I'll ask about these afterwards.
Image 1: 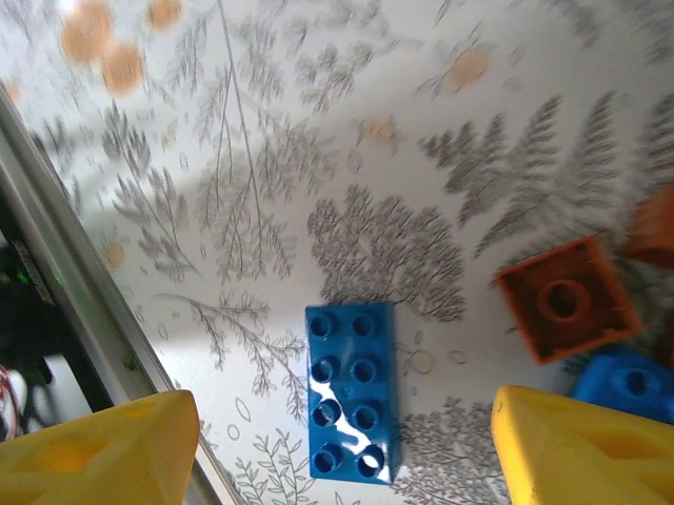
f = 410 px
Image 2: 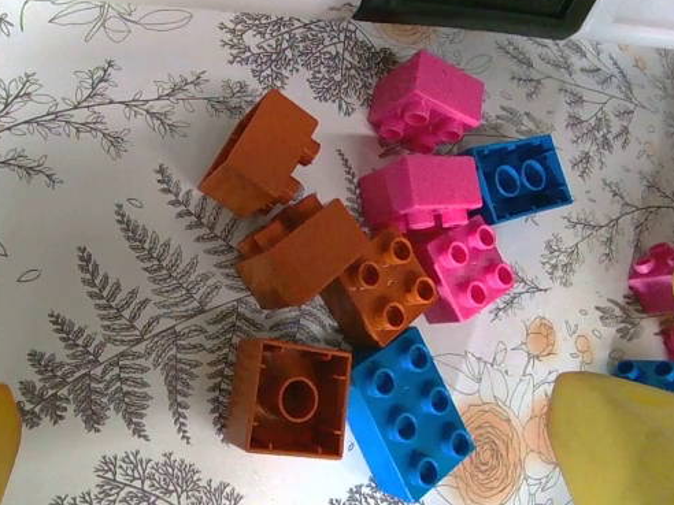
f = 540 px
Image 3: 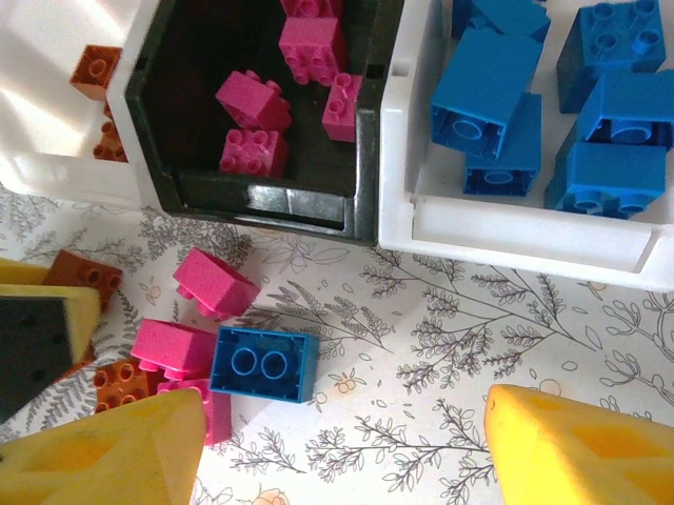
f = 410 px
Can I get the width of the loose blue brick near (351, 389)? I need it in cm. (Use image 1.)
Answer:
3.3
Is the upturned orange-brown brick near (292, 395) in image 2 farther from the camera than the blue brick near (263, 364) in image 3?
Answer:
No.
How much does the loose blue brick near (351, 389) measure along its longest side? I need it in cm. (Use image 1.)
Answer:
6.3
